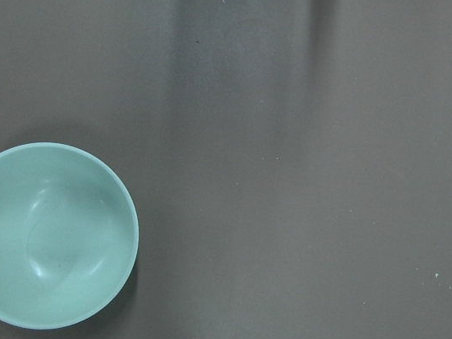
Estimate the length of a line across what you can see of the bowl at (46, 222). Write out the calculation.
Physical size ≈ 13.6 cm
Edge pixels: (46, 143), (46, 328)
Size in pixels = 328 - 143 = 185 px
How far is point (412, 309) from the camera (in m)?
0.360
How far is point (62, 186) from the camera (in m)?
0.330
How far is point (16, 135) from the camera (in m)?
0.338
